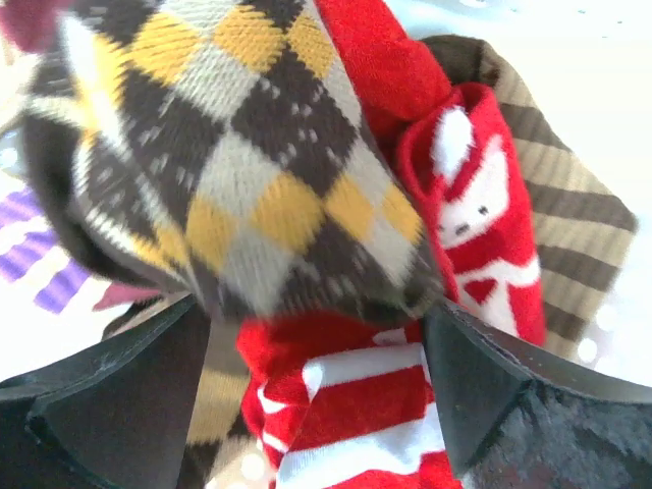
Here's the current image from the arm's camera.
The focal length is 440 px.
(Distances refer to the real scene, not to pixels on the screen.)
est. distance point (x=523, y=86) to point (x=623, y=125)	2 in
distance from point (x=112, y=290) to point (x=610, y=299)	8 in
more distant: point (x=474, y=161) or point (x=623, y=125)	Point (x=623, y=125)
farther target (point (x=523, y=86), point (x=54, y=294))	Point (x=54, y=294)
